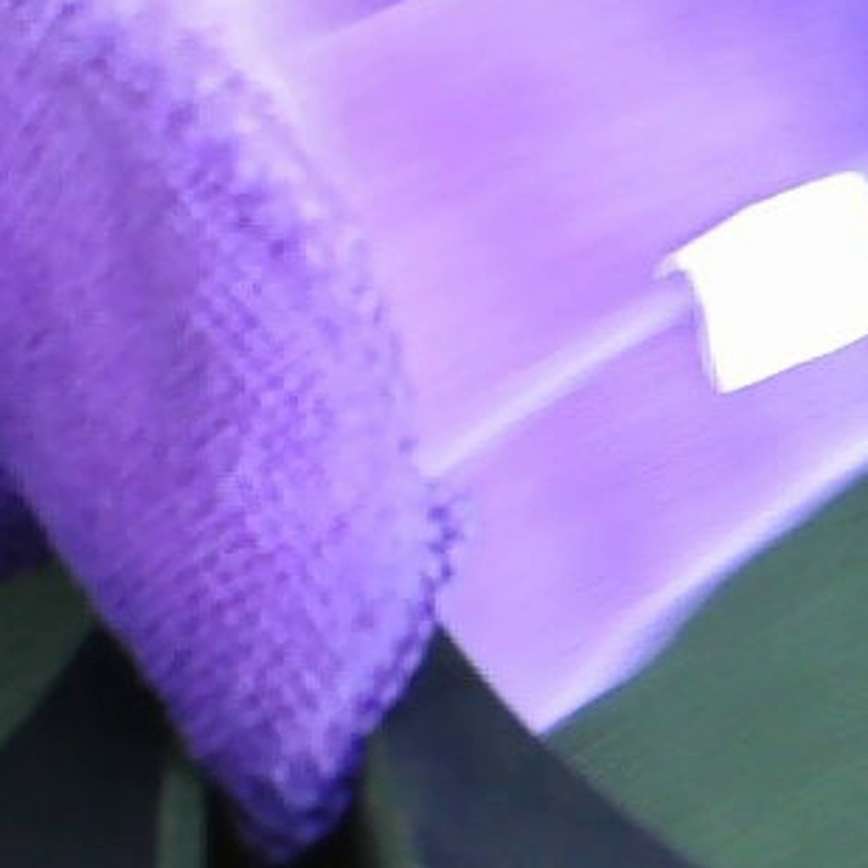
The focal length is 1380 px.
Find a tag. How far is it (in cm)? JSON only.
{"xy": [801, 276], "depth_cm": 26.3}
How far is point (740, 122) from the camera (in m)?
0.271
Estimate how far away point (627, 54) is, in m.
0.268
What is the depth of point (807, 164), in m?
0.272
